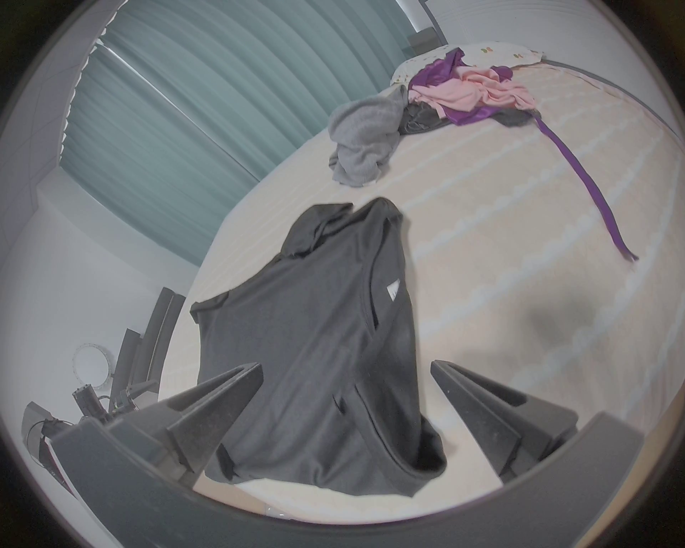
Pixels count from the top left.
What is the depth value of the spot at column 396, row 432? Roughly 4.6 in.
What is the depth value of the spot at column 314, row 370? Roughly 7.5 in.
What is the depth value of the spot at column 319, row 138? Roughly 33.1 in.
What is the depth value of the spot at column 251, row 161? Roughly 51.1 in.
